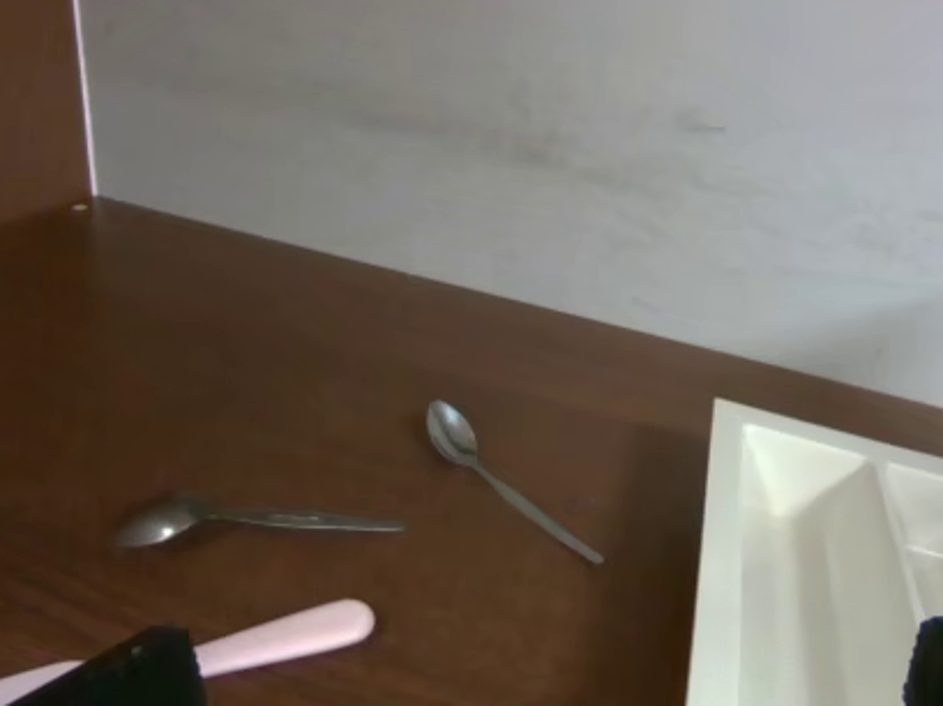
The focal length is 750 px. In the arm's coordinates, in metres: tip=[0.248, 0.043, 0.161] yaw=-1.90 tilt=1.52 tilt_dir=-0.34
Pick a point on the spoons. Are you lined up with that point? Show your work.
Spoons: at (247, 522)
Spot straight below the gripper: below the picture
Offset right in the picture ≈ -0.119 m
Offset up in the picture ≈ 0.213 m
Picture right, in the arm's axes = (cos(yaw), sin(yaw)) = (cos(-1.90), sin(-1.90)) = (-0.323, -0.946)
Picture up, in the arm's axes = (-sin(yaw), cos(yaw)) = (0.946, -0.323)
Move = offset right · picture right + offset up · picture up = -0.119 · (-0.323, -0.946) + 0.213 · (0.946, -0.323) = (0.240, 0.044) m
Target = tip + move = (0.248, 0.043) + (0.240, 0.044) = (0.488, 0.087) m
Length of the move = √(0.240² + 0.044²) = 0.244 m
Lined up (within 0.02 m)? 0.244 ≥ 0.02, so no
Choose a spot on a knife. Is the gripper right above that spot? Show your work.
Knife: at (261, 651)
Spot straight below the gripper: below the picture
Offset right in the picture ≈ -0.086 m
Offset up in the picture ≈ 0.135 m
Picture right, in the arm's axes = (cos(yaw), sin(yaw)) = (cos(-1.90), sin(-1.90)) = (-0.323, -0.946)
Picture up, in the arm's axes = (-sin(yaw), cos(yaw)) = (0.946, -0.323)
Move = offset right · picture right + offset up · picture up = -0.086 · (-0.323, -0.946) + 0.135 · (0.946, -0.323) = (0.155, 0.038) m
Target = tip + move = (0.248, 0.043) + (0.155, 0.038) = (0.403, 0.081) m
Length of the move = √(0.155² + 0.038²) = 0.160 m
Lined up (within 0.02 m)? 0.160 ≥ 0.02, so no
